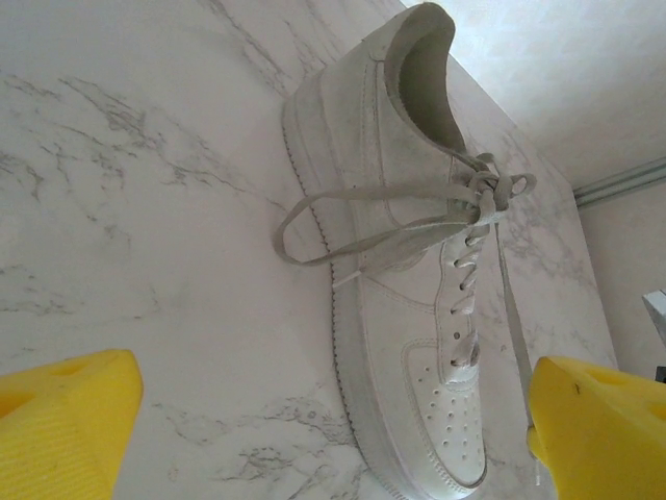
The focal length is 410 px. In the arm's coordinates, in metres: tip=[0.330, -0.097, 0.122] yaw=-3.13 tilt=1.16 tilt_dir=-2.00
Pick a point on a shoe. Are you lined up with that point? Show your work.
Shoe: at (416, 313)
Spot straight below the gripper: (149, 404)
Error right in the picture ~ 0.109 m
Error up in the picture ~ 0.051 m
Picture right, in the arm's axes = (cos(yaw), sin(yaw)) = (cos(-3.13), sin(-3.13)) = (-1.000, -0.012)
Picture up, in the arm's axes = (-sin(yaw), cos(yaw)) = (0.012, -1.000)
Move = error right * picture right + error up * picture up = 0.109 * (-1.000, -0.012) + 0.051 * (0.012, -1.000) = (-0.108, -0.052) m
Target = tip + move = (0.330, -0.097) + (-0.108, -0.052) = (0.222, -0.149) m
Distance to move = sqrt((-0.108)**2 + (-0.052)**2) = 0.120 m
Lined up (within 0.02 m)? 0.120 >= 0.02, so no
